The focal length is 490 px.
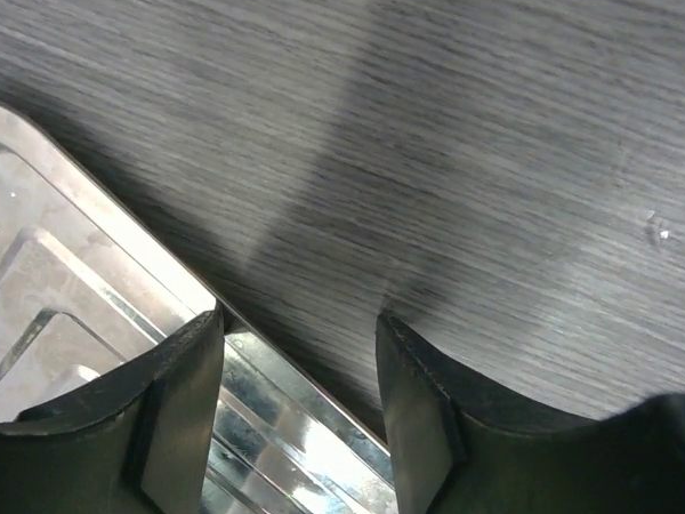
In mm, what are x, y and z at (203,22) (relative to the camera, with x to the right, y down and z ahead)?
(-34, -57, 118)

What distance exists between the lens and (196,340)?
11.5 cm

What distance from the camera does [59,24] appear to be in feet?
0.410

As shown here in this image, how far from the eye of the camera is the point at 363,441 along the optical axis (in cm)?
17.2

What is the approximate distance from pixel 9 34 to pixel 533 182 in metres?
0.144

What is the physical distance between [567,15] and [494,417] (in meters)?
0.082

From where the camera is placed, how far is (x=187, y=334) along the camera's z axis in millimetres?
121

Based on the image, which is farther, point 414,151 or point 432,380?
point 414,151

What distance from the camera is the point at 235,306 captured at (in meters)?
0.159

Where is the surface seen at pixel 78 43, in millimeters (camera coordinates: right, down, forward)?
(-70, -57, 126)

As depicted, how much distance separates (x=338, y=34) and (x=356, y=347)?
3.58 inches

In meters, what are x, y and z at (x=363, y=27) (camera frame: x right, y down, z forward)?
(0.005, -0.051, 0.112)

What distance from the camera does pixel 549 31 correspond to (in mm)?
106

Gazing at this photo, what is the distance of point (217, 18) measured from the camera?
0.117 meters

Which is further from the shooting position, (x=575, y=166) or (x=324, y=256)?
(x=324, y=256)

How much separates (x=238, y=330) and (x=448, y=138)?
88 mm

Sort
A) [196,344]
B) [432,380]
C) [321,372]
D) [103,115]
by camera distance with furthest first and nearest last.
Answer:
[321,372] > [103,115] > [196,344] > [432,380]

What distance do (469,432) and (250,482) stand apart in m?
0.162

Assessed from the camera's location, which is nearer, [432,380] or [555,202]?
[432,380]

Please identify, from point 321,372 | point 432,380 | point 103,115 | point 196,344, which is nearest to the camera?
point 432,380

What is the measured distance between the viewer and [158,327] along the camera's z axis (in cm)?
17.0

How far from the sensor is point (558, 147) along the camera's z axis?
11.6cm

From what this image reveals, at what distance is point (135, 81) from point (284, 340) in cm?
8.9
